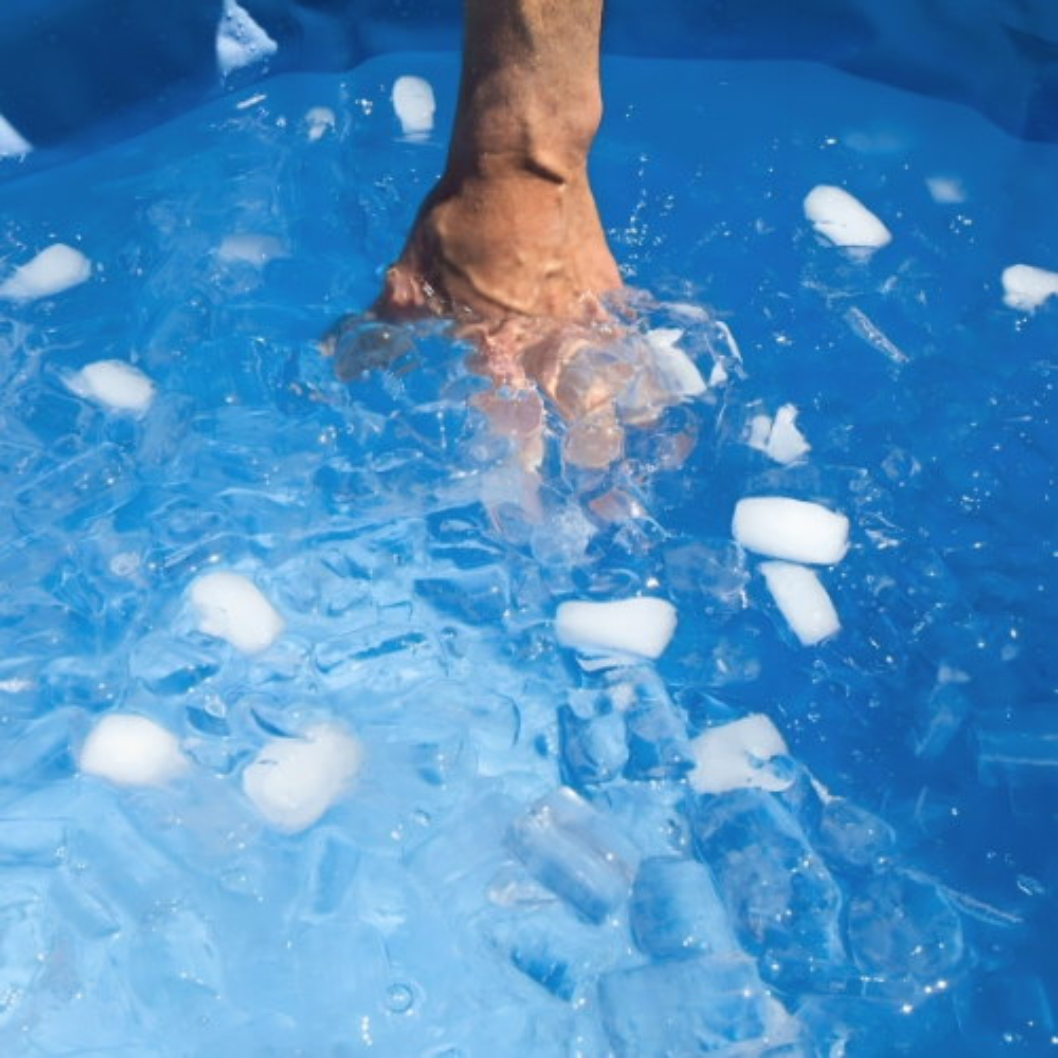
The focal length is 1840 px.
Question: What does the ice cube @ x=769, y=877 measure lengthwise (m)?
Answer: 0.062 m, roughly.

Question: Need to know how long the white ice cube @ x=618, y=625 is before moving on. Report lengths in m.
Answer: 0.040 m or so.

